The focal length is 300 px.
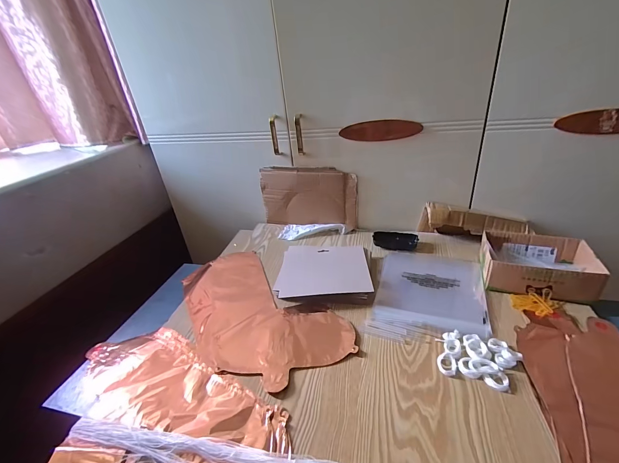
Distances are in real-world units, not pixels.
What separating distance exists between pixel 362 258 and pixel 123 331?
1.791 feet

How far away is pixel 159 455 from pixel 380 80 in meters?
0.811

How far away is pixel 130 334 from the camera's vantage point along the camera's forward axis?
63.9 centimetres

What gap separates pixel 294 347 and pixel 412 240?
424 millimetres

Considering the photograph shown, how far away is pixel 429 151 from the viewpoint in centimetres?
73.9

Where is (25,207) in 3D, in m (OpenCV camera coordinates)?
(-0.715, -0.061, 0.758)

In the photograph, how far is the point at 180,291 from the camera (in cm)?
76.1

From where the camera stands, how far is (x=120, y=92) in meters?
1.073

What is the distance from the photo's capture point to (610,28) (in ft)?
1.916

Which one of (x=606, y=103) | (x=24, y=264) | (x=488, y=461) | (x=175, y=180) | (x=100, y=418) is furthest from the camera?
(x=175, y=180)

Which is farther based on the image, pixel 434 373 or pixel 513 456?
pixel 434 373

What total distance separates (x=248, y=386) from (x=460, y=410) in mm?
316

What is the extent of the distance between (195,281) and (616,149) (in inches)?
39.70

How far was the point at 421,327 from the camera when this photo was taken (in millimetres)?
549

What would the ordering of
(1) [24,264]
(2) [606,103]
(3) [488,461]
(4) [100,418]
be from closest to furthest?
(3) [488,461], (4) [100,418], (2) [606,103], (1) [24,264]

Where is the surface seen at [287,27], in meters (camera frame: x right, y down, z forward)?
(-0.048, -0.453, 0.665)

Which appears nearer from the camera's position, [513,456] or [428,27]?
[513,456]

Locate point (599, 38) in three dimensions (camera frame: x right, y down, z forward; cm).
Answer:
(57.5, -38.3, 59.2)

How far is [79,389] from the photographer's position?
524 mm

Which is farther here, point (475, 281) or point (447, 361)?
point (475, 281)

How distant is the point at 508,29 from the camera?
594 mm

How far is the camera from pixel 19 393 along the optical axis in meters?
0.655

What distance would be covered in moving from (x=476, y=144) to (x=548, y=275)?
33.0 cm
